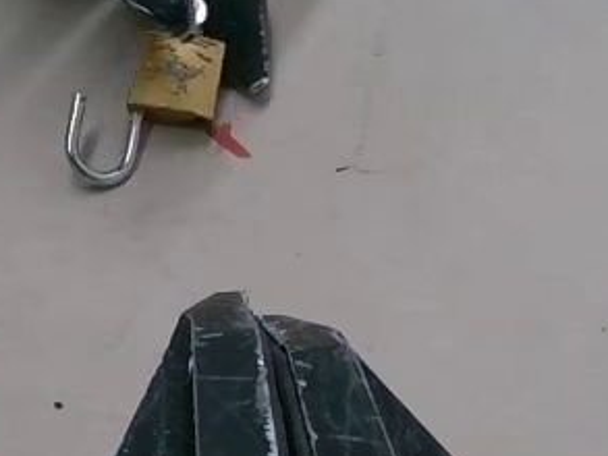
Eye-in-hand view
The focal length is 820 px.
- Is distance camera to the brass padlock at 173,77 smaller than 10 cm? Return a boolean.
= false
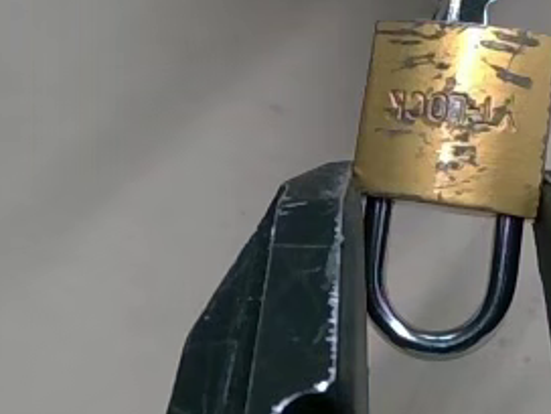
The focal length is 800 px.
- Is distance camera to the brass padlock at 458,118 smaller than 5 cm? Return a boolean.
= false
